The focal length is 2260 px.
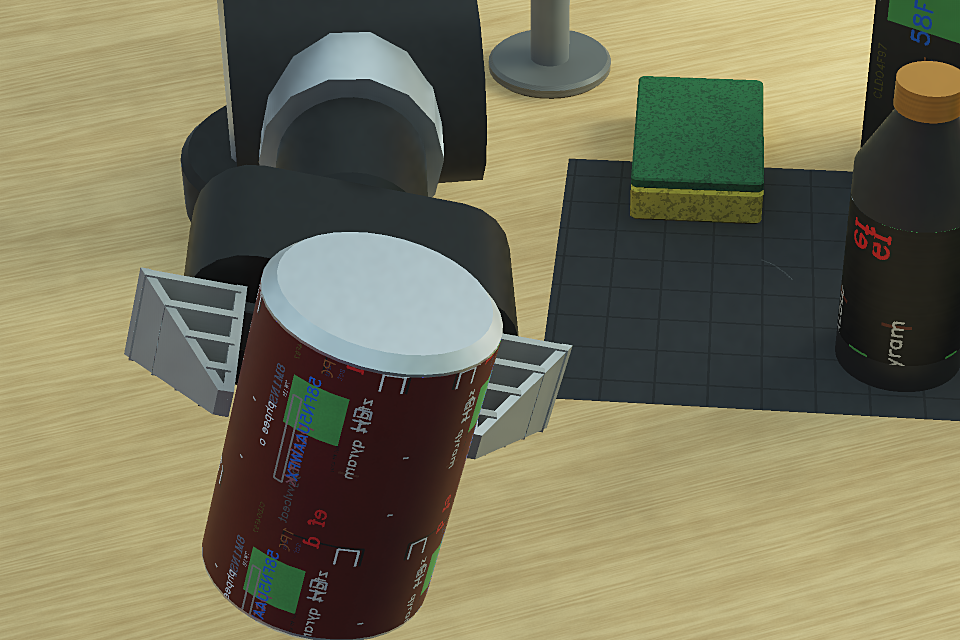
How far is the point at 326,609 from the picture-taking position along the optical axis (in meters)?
0.69

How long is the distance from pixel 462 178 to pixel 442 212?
12.9 centimetres

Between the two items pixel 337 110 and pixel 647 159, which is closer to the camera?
pixel 337 110

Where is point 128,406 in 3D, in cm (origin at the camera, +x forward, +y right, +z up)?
(102.5, -15.9, -3.9)

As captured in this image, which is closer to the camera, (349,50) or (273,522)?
(273,522)

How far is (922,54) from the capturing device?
1.09 m

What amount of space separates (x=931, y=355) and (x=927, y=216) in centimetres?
7.7

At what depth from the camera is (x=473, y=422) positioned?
26.89 inches

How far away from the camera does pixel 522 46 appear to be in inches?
49.90

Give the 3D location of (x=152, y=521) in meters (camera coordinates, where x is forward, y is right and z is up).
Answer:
(0.962, -0.139, -0.086)

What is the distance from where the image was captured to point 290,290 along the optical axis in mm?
662

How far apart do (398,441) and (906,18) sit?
518 mm

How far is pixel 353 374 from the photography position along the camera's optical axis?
2.122 ft

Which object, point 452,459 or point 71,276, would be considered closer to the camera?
point 452,459

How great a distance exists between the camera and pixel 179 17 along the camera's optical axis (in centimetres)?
131.6

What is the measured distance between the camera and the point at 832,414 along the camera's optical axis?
1.01 meters

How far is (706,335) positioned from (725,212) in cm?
9.4
